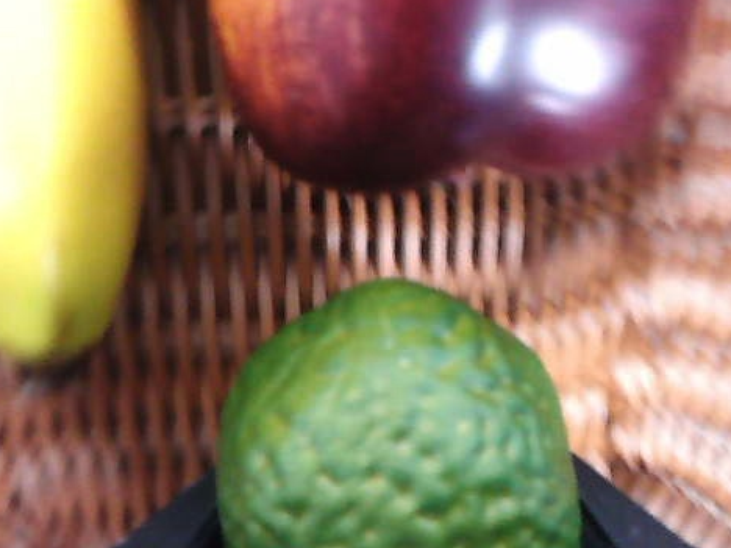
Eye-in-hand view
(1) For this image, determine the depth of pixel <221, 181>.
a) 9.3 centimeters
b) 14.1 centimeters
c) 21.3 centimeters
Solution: b
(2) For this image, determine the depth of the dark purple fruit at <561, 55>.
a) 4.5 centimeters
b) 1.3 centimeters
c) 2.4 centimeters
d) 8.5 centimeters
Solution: d
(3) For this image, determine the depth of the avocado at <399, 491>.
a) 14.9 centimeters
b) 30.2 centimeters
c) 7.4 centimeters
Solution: c
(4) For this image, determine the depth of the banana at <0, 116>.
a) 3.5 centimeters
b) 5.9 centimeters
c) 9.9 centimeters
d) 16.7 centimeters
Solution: c
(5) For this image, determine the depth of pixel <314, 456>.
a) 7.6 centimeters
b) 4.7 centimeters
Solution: a
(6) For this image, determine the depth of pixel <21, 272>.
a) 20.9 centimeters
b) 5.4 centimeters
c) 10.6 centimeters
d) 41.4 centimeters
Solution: c
